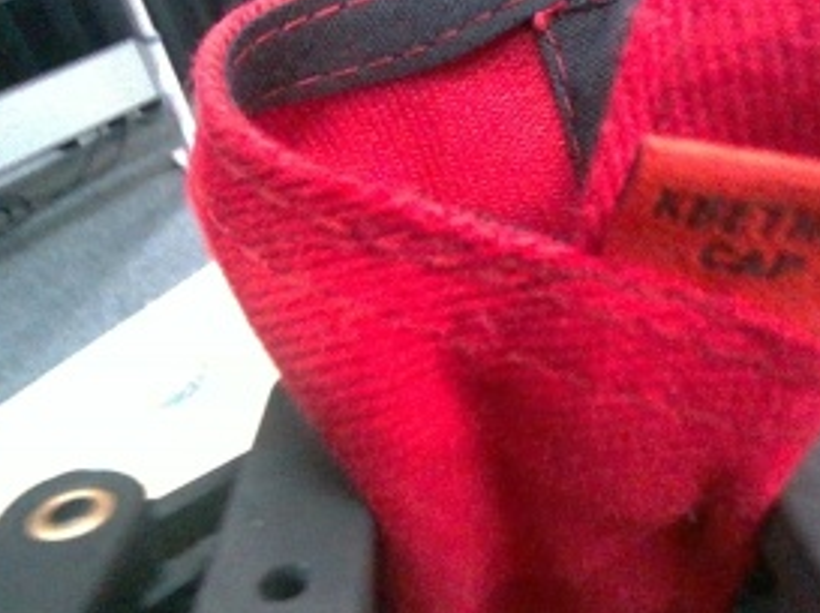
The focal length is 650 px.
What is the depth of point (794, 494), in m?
0.06
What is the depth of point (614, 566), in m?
0.07
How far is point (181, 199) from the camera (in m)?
1.76
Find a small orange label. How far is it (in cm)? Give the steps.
Pixel: (773, 223)
Opposite edges: (772, 315), (800, 158)
Span in pixels = sqrt((800 - 772)^2 + (315 - 158)^2) = 159 px
True span: about 1.3 cm
Depth = focal length * true span / span in pixels = 650 * 1.3 / 159 = 5.3 cm
